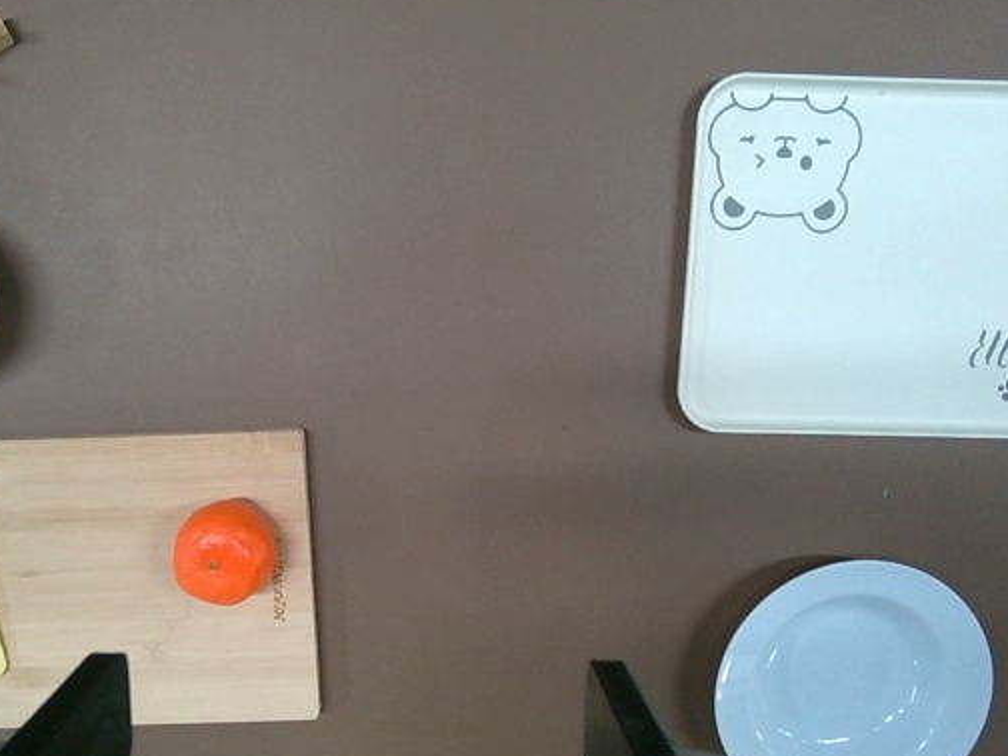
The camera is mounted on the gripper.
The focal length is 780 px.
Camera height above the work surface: 24 in
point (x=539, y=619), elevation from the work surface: 0 in
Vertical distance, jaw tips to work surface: 18 in
